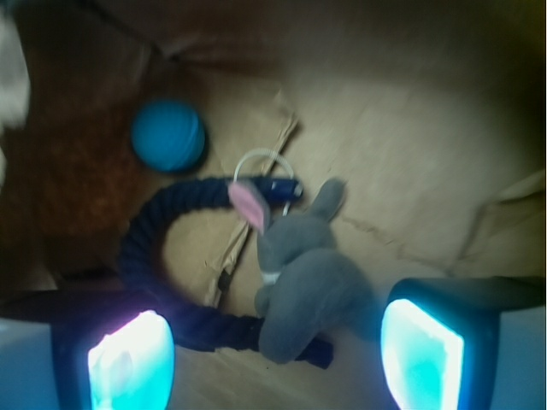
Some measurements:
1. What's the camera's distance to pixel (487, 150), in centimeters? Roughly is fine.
about 12 centimeters
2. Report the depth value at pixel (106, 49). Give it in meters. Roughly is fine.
about 0.14 meters
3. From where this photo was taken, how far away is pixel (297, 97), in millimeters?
about 153 millimeters
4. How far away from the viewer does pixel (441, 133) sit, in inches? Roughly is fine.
about 5 inches
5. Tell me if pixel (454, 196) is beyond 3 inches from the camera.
yes
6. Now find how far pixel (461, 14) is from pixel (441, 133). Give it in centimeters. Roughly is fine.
about 5 centimeters
